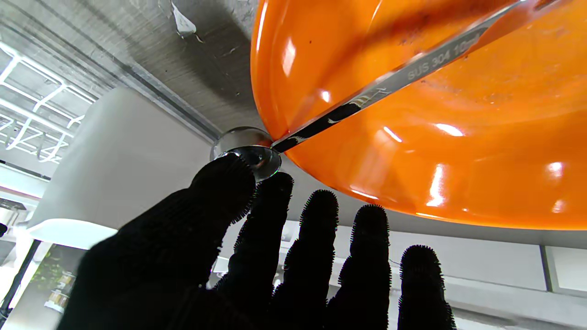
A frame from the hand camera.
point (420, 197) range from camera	0.14 metres
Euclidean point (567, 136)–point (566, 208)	0.03 metres
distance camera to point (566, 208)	0.12 metres
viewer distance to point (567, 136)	0.11 metres
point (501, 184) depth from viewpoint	0.13 metres
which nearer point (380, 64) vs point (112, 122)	Point (380, 64)
